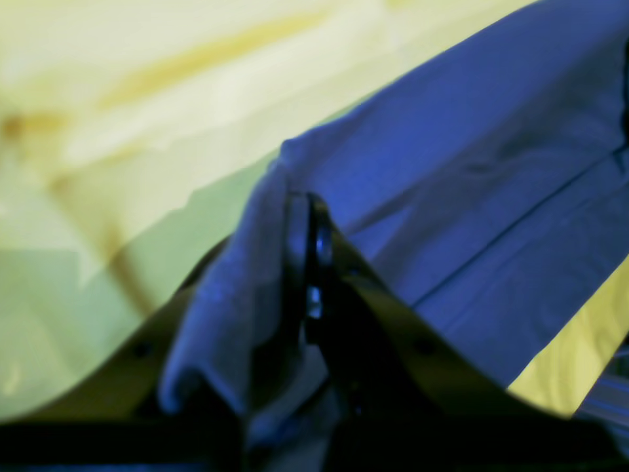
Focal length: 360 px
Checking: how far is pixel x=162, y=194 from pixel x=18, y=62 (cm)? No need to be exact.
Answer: 9 cm.
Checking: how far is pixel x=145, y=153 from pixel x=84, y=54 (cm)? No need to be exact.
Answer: 5 cm.
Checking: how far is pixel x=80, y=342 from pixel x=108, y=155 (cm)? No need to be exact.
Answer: 9 cm.
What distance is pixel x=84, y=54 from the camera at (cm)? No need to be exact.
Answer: 17 cm.
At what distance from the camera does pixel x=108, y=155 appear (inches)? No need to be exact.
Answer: 7 in.
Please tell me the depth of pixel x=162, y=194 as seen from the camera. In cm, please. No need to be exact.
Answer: 18 cm.
